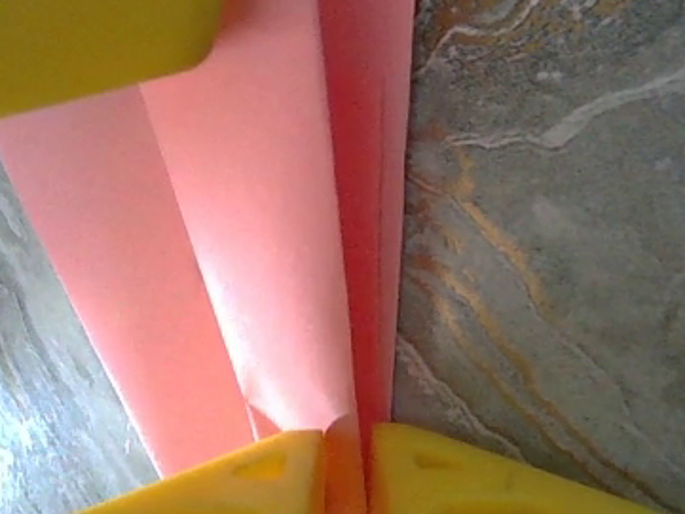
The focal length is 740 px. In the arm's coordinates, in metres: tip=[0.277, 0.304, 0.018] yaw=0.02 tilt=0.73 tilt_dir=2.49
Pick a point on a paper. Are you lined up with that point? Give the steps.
Paper: pixel (287, 162)
Going straight down, the gripper lands at: (354, 461)
Gap right in the image: about -0.003 m
Gap up in the image: about 0.038 m
Image right, in the arm's axes = (cos(yaw), sin(yaw)) = (cos(0.02), sin(0.02)) = (1.000, 0.020)
Image up, in the arm's axes = (-sin(yaw), cos(yaw)) = (-0.020, 1.000)
Move = gap right * image right + gap up * image up = -0.003 * (1.000, 0.020) + 0.038 * (-0.020, 1.000) = (-0.004, 0.038) m
Target = tip + move = (0.277, 0.304) + (-0.004, 0.038) = (0.273, 0.342) m
Distance to move = sqrt((-0.004)^2 + 0.038^2) = 0.038 m
Lined up (within 0.02 m)? 0.038 >= 0.02, so no
